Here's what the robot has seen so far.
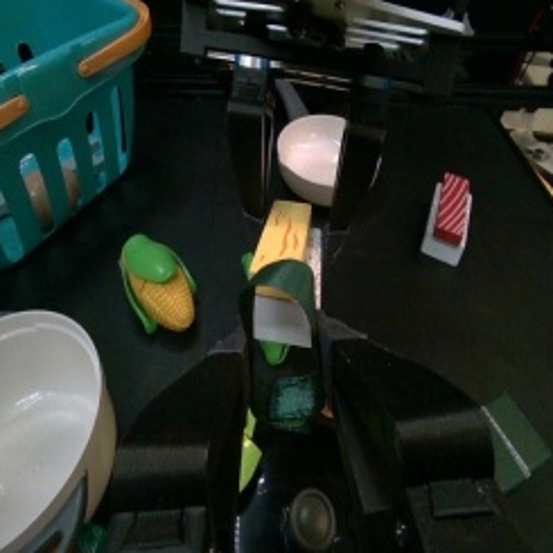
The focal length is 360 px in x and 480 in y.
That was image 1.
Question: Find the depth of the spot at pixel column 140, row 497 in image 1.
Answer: about 2.7 inches

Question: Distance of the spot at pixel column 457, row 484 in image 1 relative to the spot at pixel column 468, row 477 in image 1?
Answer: about 0.1 inches

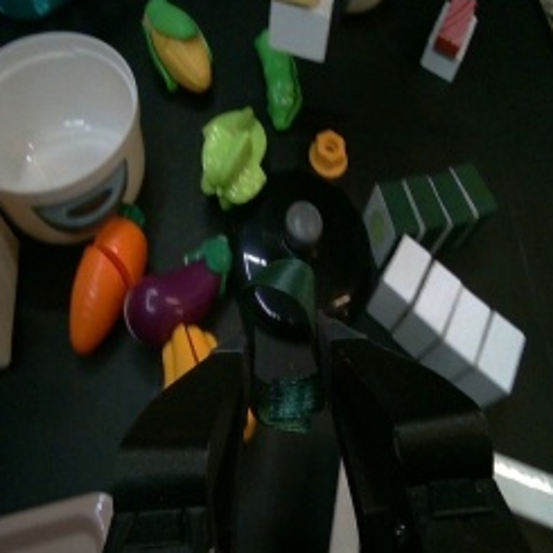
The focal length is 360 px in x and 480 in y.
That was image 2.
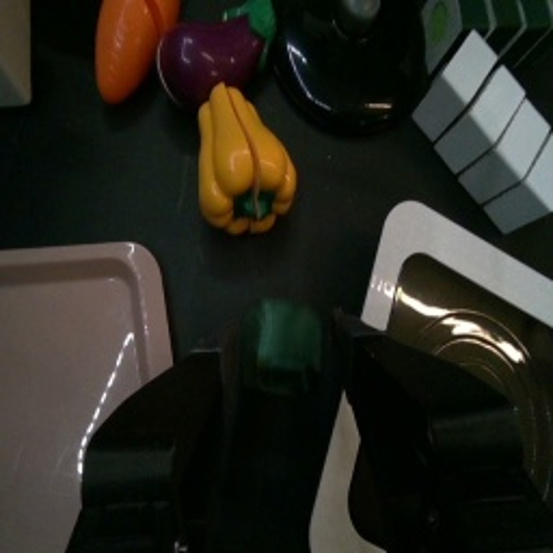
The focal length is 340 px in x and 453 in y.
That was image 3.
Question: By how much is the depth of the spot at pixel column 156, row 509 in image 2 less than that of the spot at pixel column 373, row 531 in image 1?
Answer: 1.2 inches

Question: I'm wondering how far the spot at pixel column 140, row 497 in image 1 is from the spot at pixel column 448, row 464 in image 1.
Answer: about 2.4 inches

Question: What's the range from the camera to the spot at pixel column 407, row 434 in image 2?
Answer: about 2.8 inches

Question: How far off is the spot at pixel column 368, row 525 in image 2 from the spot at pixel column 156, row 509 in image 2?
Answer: about 2.4 inches

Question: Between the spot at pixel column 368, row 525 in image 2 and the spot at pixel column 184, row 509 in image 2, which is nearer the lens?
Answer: the spot at pixel column 184, row 509 in image 2

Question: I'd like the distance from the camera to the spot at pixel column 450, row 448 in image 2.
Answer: about 2.8 inches

